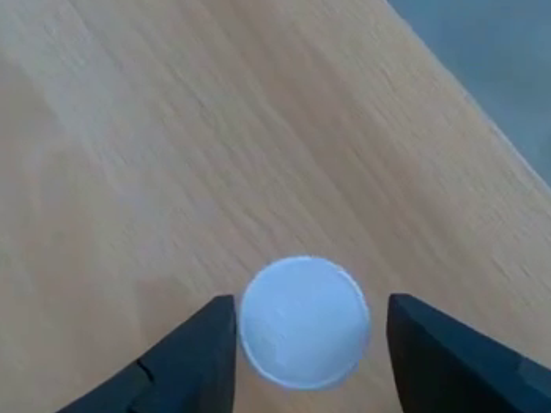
Input: how far is the hand from the white cap at x=304, y=312 at the finger tips
Answer in m. Number only.
Output: 0.009
